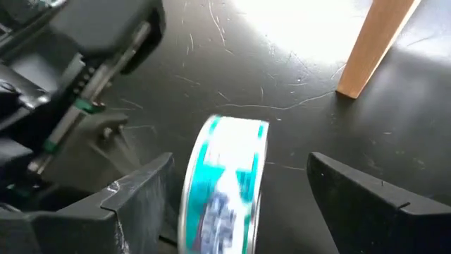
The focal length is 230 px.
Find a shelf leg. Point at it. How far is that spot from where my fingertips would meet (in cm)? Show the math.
Where the fingertips would meet: at (246, 163), depth ≈ 10.9 cm
Shelf leg: at (373, 49), depth ≈ 15.7 cm
Forward = object depth - fingertip depth = 15.7 - 10.9 = 4.8 cm
Right of the fingertips ≈ 9.3 cm
Down from the fingertips ≈ -7.0 cm
Straight-line distance = sqrt(forward^2 + right^2 + down^2) = sqrt(4.8^2 + 9.3^2 + (-7.0)^2) = 12.6 cm
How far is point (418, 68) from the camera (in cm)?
20.8
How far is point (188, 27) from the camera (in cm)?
28.7
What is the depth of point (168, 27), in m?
0.294
